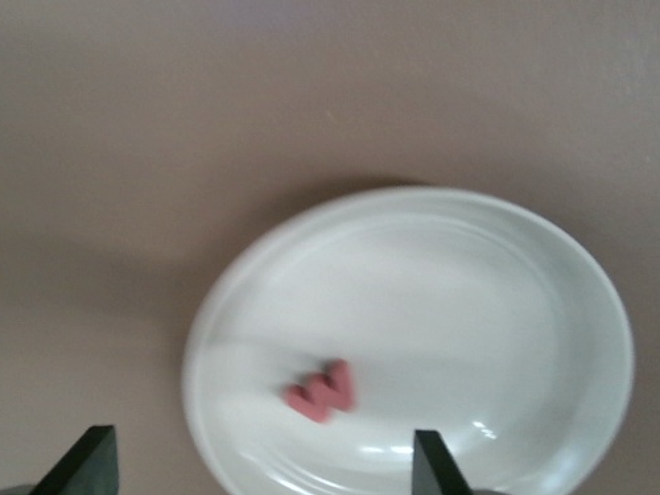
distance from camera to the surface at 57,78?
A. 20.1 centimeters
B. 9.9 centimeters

A.

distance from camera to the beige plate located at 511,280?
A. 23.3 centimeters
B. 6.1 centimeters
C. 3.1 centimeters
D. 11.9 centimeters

A.

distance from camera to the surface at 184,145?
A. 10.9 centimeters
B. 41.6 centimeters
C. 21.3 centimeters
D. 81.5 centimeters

C.

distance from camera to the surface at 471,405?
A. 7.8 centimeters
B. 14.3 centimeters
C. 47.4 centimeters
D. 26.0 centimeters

D.

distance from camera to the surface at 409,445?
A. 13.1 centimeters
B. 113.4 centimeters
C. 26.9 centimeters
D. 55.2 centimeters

C.

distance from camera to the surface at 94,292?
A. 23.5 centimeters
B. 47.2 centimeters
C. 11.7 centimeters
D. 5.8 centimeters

A.

